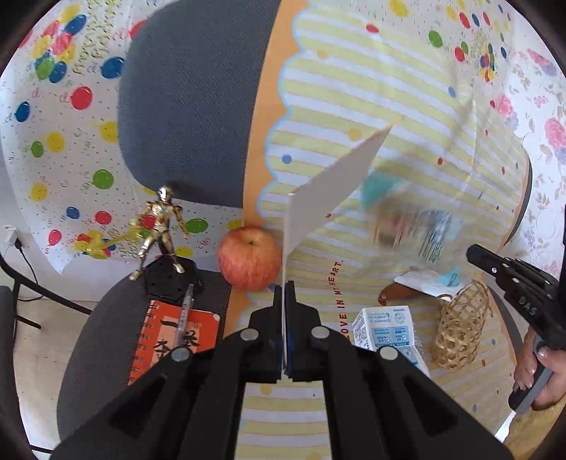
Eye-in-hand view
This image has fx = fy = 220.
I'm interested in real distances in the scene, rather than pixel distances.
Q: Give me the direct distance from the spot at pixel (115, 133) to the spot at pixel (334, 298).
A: approx. 423mm
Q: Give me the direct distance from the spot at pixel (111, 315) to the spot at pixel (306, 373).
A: approx. 234mm
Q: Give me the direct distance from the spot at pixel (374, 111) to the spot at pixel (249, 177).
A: approx. 147mm
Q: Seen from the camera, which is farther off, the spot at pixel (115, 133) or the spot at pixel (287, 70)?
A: the spot at pixel (115, 133)
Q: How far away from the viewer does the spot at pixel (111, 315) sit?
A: approx. 179mm
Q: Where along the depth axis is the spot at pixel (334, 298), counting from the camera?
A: approx. 276mm
